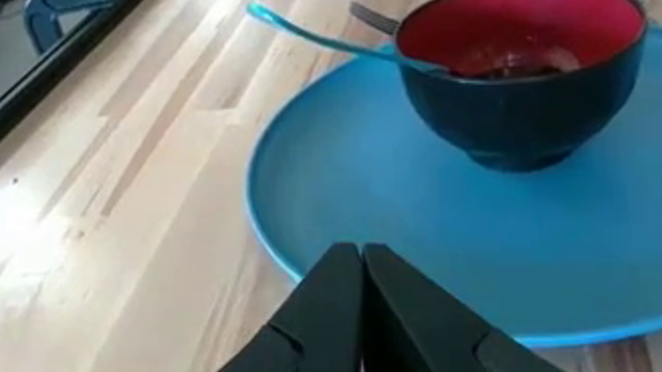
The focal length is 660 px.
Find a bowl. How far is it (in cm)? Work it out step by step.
Position in the image: (517, 120)
Edges: (402, 74), (636, 74)
Span in pixels = 636 - 402 = 234 px
Actual span ≈ 9.5 cm
Distance from the camera = focal length * actual span / span in pixels = 660 * 9.5 / 234 = 26.8 cm
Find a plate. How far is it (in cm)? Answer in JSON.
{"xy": [594, 249], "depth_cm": 25.8}
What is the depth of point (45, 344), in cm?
28.8
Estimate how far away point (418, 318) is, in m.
0.077
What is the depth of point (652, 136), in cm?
30.7
